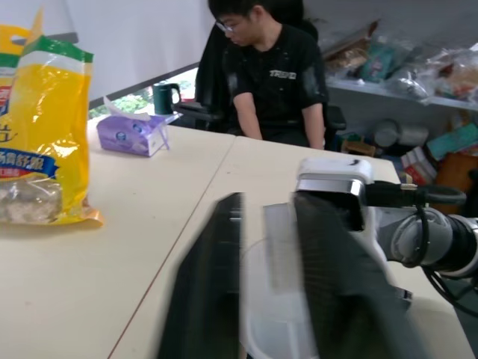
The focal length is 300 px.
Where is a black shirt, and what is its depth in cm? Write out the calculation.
Pixel: (284, 78)
Endpoints: (231, 96), (322, 62)
Size in pixels = √((322 − 231)² + (96 − 62)²) = 97 px
Actual size ≈ 34.8 cm
Distance = focal length × actual size / size in pixels = 300 × 34.8 / 97 = 107.6 cm
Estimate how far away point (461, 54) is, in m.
1.25
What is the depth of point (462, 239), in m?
0.29
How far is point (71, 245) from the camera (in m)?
0.41
